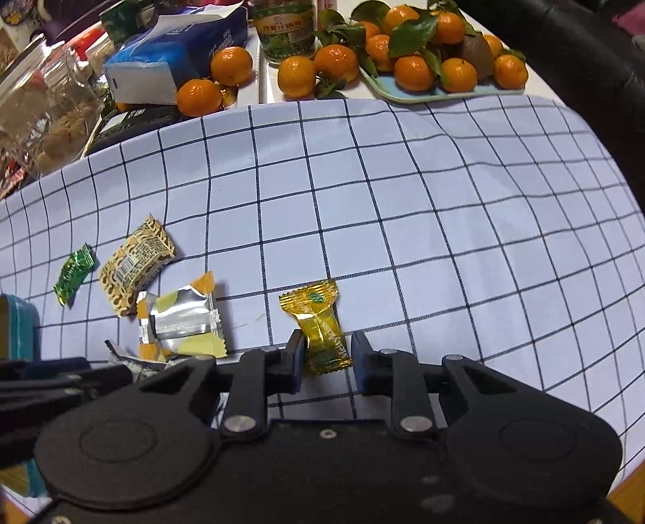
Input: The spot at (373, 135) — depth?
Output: Seen from the camera, the spot at (373, 135) lies at a depth of 23.1 centimeters.
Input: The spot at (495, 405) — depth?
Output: Seen from the camera, the spot at (495, 405) lies at a depth of 5.7 centimeters.
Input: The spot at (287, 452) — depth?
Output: Seen from the camera, the spot at (287, 452) lies at a depth of 4.9 centimeters.
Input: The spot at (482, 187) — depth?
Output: Seen from the camera, the spot at (482, 187) lies at a depth of 20.6 centimeters.
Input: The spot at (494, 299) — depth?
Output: Seen from the camera, the spot at (494, 299) lies at a depth of 17.3 centimeters.
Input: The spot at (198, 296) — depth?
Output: Seen from the camera, the spot at (198, 296) lies at a depth of 16.8 centimeters.
